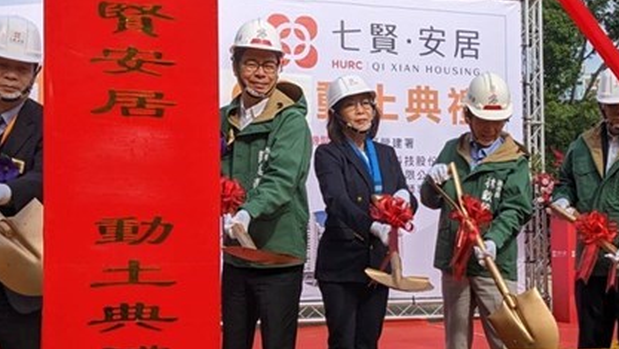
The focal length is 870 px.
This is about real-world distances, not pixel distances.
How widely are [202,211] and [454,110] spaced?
581cm

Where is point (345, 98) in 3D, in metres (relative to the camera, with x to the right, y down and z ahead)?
(0.16, -0.33, 3.85)

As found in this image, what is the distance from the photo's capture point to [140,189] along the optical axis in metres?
1.86

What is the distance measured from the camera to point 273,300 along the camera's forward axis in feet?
11.1

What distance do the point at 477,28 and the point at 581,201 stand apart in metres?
3.78

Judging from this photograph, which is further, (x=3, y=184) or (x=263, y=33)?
(x=263, y=33)

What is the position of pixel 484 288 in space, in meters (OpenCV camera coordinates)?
(0.76, 0.50, 3.73)

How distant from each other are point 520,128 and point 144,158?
236 inches

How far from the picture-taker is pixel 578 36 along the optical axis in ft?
61.9

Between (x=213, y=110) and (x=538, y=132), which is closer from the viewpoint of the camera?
(x=213, y=110)

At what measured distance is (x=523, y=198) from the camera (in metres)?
3.78

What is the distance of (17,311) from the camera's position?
115 inches

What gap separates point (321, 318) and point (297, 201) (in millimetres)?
3800

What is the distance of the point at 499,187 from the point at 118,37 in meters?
2.31

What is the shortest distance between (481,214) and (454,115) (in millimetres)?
3952

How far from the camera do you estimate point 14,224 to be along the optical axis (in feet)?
8.93

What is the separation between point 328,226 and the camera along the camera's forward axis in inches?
149

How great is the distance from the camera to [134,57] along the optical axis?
1.89m

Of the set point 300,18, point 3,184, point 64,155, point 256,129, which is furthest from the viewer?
point 300,18

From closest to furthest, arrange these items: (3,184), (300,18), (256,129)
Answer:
(3,184) → (256,129) → (300,18)

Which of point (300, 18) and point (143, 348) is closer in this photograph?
point (143, 348)

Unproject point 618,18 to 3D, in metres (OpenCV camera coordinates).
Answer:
(7.03, -3.57, 19.43)

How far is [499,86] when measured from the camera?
3.80 m
